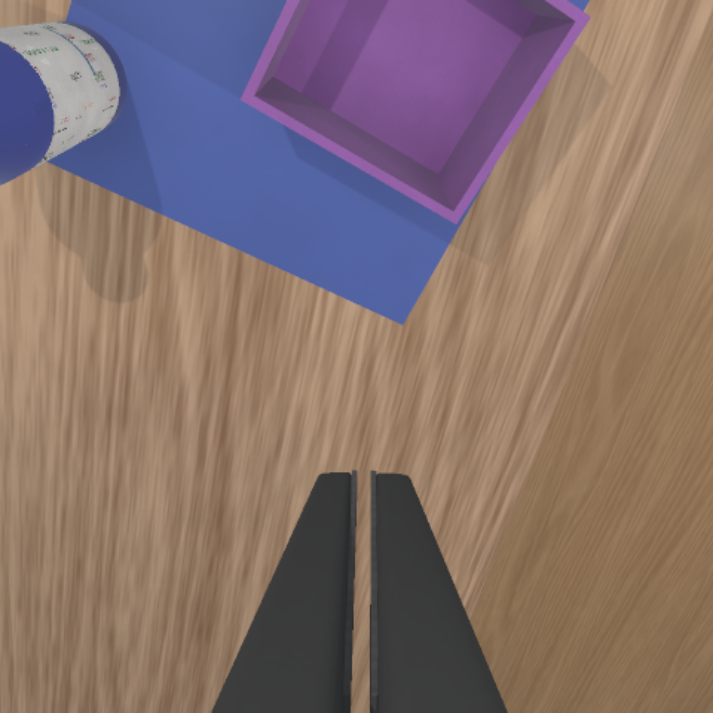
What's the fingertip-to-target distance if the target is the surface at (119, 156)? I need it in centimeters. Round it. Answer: Approximately 38 cm.
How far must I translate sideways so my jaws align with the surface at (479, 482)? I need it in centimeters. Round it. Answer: Right: 8 cm.
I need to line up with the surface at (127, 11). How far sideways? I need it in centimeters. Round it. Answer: Left: 13 cm.
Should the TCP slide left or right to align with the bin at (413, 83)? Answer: Right.
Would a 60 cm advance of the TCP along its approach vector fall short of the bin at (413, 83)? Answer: Nope.
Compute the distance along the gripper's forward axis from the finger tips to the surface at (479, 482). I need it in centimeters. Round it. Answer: Approximately 36 cm.
